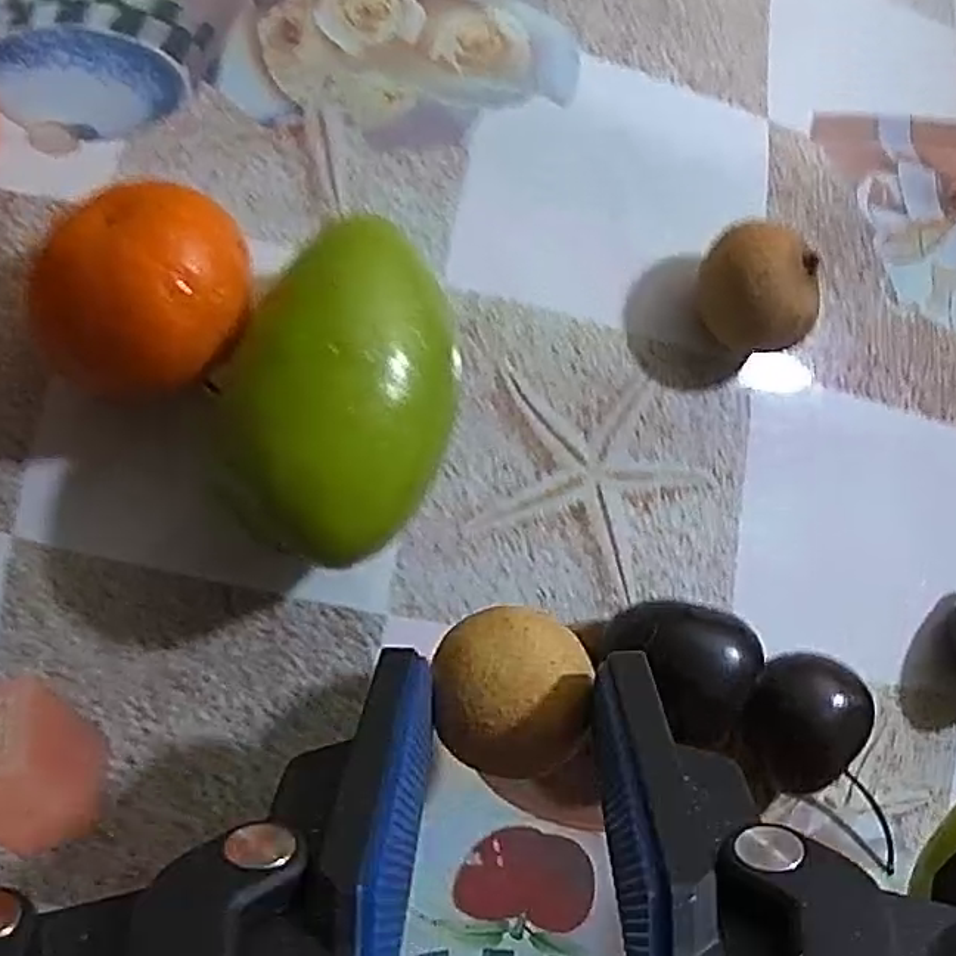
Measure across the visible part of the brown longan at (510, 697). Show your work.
Actual span: about 2.5 cm
Edges: (502, 778), (519, 607)
Span in pixels = sqrt((519 - 502)^2 + (778 - 607)^2) = 172 px
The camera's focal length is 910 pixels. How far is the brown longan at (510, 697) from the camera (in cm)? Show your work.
Distance from the camera = focal length * actual span / span in pixels = 910 * 2.5 / 172 = 13.2 cm
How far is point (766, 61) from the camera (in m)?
0.198
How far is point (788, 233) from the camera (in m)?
0.164
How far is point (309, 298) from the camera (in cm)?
12.7
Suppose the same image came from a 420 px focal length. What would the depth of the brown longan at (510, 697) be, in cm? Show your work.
Distance from the camera = focal length * actual span / span in pixels = 420 * 2.5 / 172 = 6.1 cm
